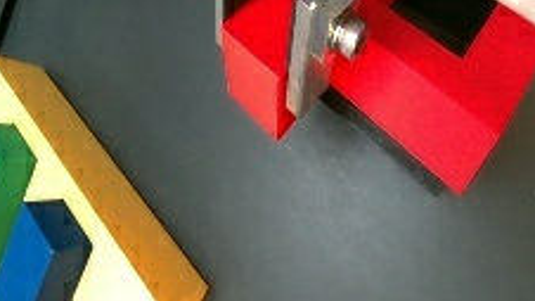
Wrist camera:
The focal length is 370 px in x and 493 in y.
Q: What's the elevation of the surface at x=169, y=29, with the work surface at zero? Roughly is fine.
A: 0 mm.
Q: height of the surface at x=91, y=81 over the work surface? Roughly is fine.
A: 0 mm.
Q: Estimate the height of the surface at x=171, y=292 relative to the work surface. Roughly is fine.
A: 38 mm.
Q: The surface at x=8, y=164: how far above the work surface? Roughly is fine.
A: 72 mm.
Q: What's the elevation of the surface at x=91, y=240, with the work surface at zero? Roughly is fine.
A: 54 mm.
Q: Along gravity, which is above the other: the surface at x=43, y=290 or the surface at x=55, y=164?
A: The surface at x=43, y=290.
